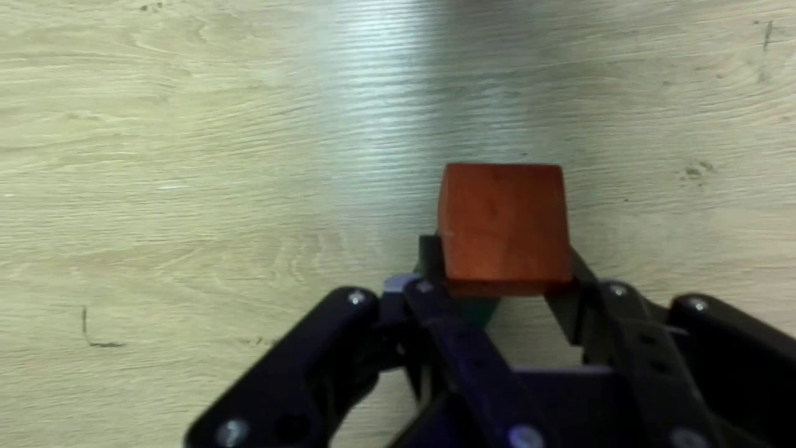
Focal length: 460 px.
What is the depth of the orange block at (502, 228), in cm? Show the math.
Real span: about 4.3 cm
Endpoints: (500, 164), (506, 295)
Span in the image = sqrt((506 - 500)^2 + (295 - 164)^2) = 131 px
Depth = focal length * real span / span in the image = 460 * 4.3 / 131 = 15.1 cm
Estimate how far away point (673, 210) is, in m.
0.299
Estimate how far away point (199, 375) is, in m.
0.310
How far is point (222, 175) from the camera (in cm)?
32.0
